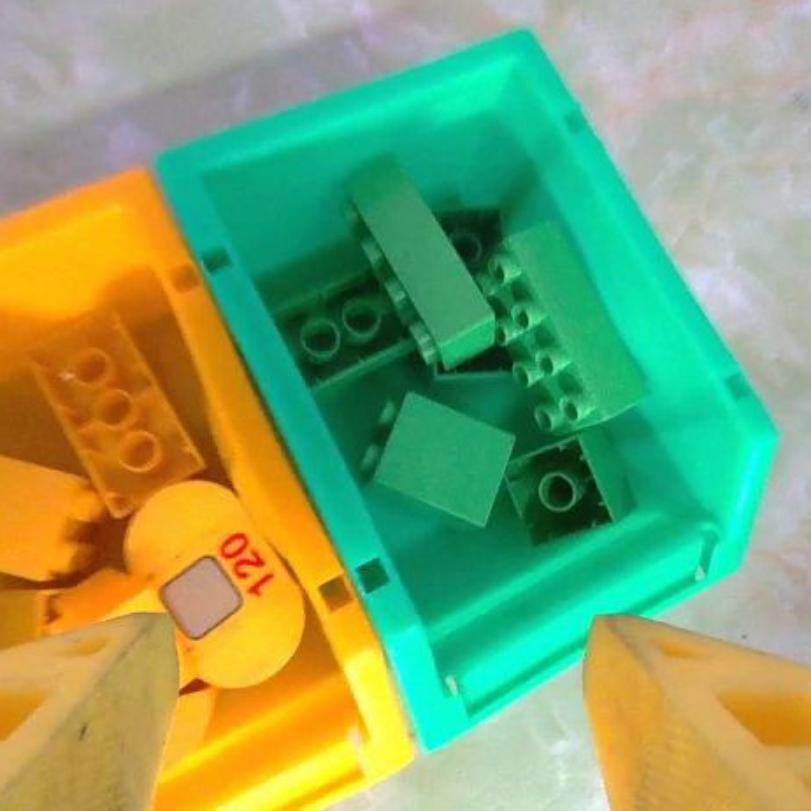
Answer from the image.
<question>Which way would a fan aimed from the orange-yellow bricks at <109, 408> at the green plastic bricks at <425, 285> push the air, right or left as seen by the camera?</question>
<answer>right</answer>
<question>Compared with the right side of the image, does the left side show less or more of the orange-yellow bricks at <109, 408>?</question>
<answer>more</answer>
